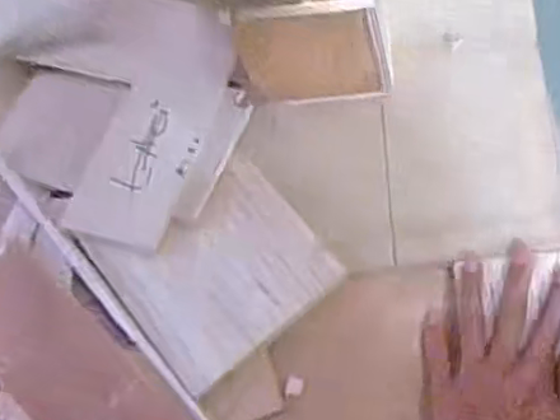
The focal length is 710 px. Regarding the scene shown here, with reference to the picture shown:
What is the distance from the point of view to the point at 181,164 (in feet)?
1.953

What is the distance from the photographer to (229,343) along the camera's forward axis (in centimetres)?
54.1

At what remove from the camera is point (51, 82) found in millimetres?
675

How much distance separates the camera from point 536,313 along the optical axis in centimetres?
49.5

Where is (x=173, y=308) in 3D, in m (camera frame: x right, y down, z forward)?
(-0.078, 0.076, 0.561)

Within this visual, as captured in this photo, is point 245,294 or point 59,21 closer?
point 245,294

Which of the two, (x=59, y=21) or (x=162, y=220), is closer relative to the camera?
(x=162, y=220)

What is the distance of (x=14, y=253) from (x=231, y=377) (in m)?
0.215

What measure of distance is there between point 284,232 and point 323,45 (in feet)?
0.505

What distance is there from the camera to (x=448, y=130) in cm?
58.4

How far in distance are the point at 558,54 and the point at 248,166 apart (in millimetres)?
471

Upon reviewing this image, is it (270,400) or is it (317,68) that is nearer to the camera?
(270,400)

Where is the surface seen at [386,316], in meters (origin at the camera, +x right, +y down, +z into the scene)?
(0.082, 0.083, 0.544)

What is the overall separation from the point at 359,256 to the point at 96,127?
24.5cm

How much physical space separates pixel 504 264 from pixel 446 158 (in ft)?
0.344

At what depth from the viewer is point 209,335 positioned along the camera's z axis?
0.545 meters

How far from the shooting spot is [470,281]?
518 mm

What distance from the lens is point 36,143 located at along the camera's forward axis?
25.62 inches

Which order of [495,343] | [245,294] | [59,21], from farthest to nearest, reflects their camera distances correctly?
[59,21], [245,294], [495,343]

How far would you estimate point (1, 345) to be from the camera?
0.593 meters

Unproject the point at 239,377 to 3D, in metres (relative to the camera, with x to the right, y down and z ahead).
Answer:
(-0.028, 0.125, 0.537)

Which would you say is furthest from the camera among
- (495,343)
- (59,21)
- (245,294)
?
(59,21)

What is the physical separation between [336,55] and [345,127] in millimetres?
59
